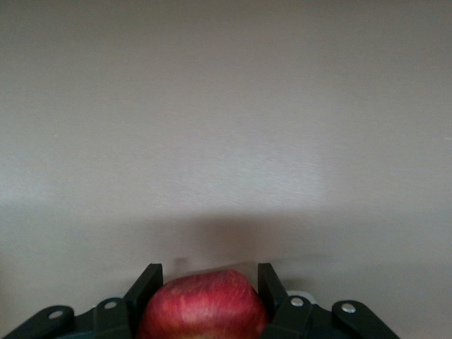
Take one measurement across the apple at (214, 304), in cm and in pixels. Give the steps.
Real size ≈ 5.4 cm
Edges: (146, 304), (262, 304)
Size in the image = 262 − 146 = 116 px
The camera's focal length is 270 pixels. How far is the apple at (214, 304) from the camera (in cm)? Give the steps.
Distance = focal length × real size ÷ size in the image = 270 × 5.4 ÷ 116 = 12.6 cm
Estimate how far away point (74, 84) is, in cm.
19.6
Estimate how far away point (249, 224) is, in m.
0.180
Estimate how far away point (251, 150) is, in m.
0.186
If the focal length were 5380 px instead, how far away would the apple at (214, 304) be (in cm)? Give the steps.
Distance = focal length × real size ÷ size in the image = 5380 × 5.4 ÷ 116 = 250.4 cm
